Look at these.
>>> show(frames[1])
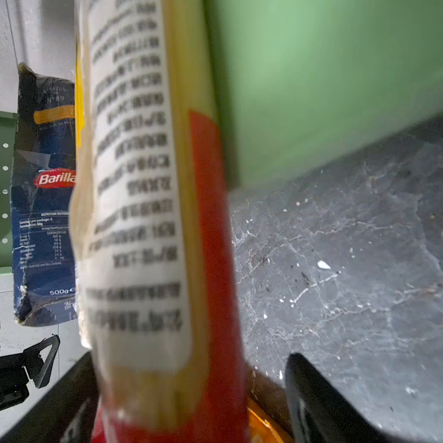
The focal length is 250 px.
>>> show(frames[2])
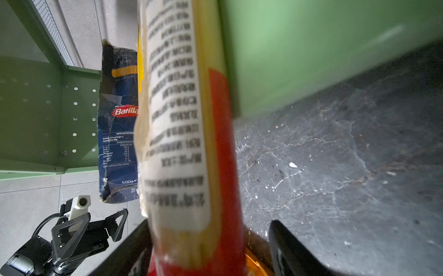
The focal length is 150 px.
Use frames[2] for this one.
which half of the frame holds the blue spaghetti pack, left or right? left
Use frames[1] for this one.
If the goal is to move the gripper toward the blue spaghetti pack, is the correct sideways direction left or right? left
